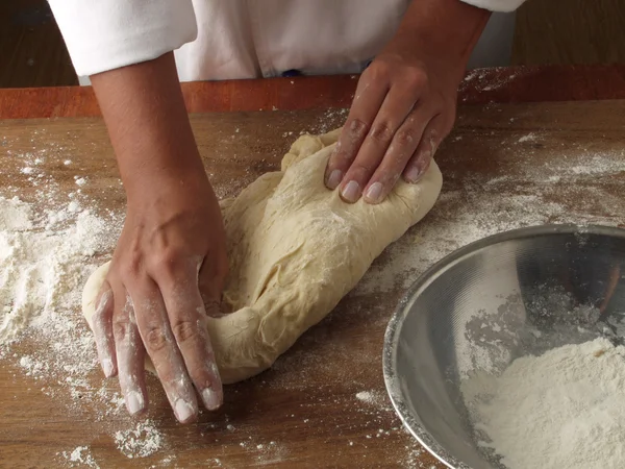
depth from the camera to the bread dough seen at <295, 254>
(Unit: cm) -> 72.7
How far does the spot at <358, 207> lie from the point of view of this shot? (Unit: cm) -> 75.8
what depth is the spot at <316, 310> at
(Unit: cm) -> 71.6
